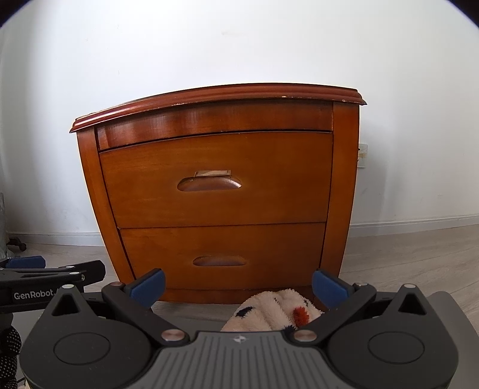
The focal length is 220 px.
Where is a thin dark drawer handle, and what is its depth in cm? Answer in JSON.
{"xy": [208, 259], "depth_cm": 42.3}
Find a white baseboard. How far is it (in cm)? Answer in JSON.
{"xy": [415, 226], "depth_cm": 77.7}
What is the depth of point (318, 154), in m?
0.323
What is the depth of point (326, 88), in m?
0.268
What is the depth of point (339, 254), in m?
0.401
